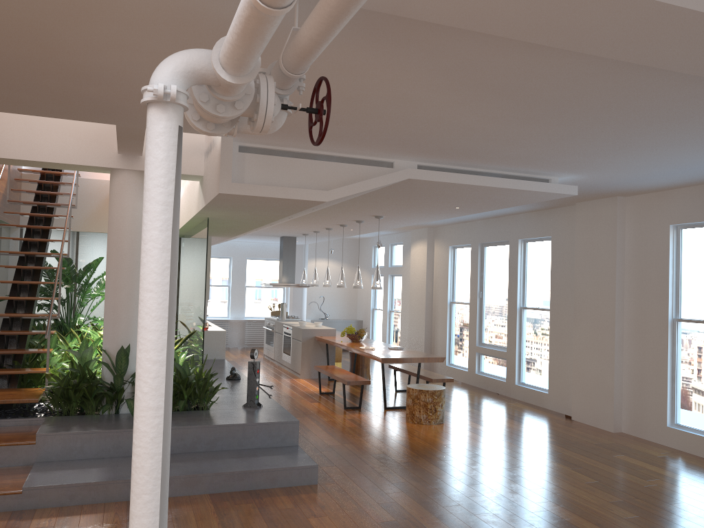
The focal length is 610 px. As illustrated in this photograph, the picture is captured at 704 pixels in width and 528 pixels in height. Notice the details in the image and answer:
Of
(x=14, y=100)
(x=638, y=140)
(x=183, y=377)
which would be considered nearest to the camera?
(x=14, y=100)

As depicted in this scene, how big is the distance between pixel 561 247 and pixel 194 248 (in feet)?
15.7

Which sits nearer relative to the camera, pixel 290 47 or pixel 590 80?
pixel 290 47

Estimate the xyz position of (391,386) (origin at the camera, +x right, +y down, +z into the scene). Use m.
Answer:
(0.62, 1.94, 9.62)

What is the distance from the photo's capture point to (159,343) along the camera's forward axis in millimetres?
1773

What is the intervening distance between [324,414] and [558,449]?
9.02 feet

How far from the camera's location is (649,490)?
495 cm

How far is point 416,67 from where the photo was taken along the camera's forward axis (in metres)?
3.10

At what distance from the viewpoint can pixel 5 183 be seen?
25.8ft

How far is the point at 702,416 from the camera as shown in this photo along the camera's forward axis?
6.11 metres

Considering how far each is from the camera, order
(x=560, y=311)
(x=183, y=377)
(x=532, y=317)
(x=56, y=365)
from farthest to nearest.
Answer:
(x=532, y=317), (x=560, y=311), (x=56, y=365), (x=183, y=377)

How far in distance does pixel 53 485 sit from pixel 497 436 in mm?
4345

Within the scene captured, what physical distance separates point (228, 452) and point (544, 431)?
3690 millimetres

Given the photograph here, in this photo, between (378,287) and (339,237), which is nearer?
(378,287)

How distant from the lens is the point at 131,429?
4.93m

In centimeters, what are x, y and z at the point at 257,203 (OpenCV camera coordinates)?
(-82, -52, 529)

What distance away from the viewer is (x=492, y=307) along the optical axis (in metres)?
9.68

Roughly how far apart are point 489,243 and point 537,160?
4.62 metres

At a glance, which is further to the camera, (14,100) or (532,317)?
(532,317)

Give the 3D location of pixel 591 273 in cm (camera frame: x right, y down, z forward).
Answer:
(289, 11, 736)

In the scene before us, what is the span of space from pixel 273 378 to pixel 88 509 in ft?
19.4

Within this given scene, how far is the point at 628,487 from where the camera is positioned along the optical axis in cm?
502

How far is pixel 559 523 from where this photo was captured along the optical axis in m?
4.18
